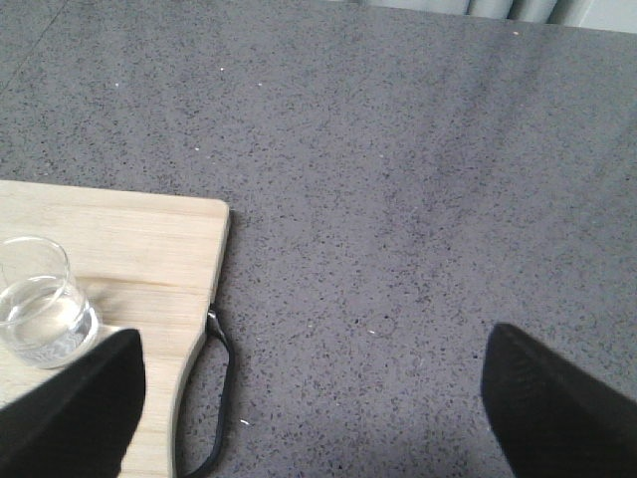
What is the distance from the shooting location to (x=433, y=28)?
1.777 ft

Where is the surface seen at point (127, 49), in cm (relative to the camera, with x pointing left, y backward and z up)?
(18.7, -47.3, 17.2)

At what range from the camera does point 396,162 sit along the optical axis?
408mm

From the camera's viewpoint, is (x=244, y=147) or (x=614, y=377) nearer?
(x=614, y=377)

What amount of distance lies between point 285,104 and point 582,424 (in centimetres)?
40.2

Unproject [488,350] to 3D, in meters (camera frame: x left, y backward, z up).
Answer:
(-0.035, -0.103, -0.025)

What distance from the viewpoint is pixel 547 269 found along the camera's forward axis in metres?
0.353

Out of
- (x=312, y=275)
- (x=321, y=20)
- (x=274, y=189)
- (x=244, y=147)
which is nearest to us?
(x=312, y=275)

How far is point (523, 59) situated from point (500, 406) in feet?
1.650

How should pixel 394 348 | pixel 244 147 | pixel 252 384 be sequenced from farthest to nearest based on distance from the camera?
pixel 244 147 → pixel 394 348 → pixel 252 384

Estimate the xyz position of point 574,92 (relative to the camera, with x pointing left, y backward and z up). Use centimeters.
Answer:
(-25.1, -48.9, 13.6)

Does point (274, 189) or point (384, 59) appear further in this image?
point (384, 59)

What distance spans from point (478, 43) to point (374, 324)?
1.196ft

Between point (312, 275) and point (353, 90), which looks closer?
point (312, 275)

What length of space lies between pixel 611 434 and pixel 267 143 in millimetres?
364

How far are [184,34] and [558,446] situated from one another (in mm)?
510

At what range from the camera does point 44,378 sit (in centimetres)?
26.0

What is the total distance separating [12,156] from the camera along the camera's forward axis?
1.242ft

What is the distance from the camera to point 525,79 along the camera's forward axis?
0.495 meters

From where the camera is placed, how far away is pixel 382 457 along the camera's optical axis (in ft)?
0.876

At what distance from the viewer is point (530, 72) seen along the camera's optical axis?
50.4 centimetres

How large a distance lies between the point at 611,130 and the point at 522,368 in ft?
1.458

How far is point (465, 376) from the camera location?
11.74 inches
